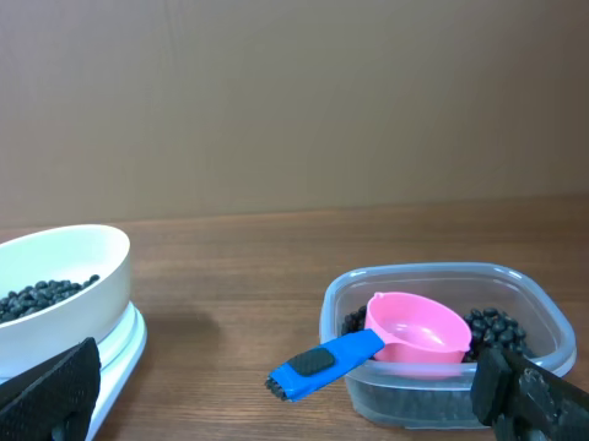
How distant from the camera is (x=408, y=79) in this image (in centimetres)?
54.4

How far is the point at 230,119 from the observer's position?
589 mm

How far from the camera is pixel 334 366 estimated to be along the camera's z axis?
0.739 ft

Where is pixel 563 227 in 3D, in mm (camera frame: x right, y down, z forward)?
(345, 9, 507)

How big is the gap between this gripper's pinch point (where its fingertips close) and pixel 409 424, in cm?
21.8

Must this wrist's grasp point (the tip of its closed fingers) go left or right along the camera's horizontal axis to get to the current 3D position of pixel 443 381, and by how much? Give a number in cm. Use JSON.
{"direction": "right", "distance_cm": 8.7}

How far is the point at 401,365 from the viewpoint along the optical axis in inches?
9.38

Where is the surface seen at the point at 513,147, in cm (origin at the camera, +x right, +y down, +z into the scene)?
(31.6, -10.6, 57.2)

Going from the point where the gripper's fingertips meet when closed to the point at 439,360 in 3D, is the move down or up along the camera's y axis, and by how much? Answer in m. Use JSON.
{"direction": "down", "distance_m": 0.055}

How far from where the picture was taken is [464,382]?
229 mm

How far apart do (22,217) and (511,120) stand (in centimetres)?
81.0

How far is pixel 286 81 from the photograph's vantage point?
0.558 metres

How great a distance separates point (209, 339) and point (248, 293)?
0.079 meters

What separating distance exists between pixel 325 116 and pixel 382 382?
0.419 meters

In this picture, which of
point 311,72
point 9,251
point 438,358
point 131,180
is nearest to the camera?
point 438,358

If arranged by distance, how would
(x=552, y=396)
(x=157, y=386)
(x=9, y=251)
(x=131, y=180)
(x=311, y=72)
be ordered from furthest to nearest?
1. (x=131, y=180)
2. (x=311, y=72)
3. (x=9, y=251)
4. (x=157, y=386)
5. (x=552, y=396)

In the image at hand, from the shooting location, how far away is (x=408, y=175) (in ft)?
1.982

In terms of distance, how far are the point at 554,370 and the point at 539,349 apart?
52 millimetres

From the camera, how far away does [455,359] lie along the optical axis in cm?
25.6

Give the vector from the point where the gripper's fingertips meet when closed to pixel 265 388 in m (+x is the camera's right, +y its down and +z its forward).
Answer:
(-0.023, 0.103, 0.230)

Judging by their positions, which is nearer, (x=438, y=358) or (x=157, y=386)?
(x=438, y=358)

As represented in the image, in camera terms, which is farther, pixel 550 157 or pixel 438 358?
pixel 550 157

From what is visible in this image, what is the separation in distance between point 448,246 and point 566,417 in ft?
1.477

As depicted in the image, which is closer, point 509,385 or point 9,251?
point 509,385

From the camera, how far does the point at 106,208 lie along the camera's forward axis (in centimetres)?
67.5

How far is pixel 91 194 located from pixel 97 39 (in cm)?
24.6

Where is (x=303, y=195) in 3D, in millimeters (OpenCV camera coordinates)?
(15, -40, 633)
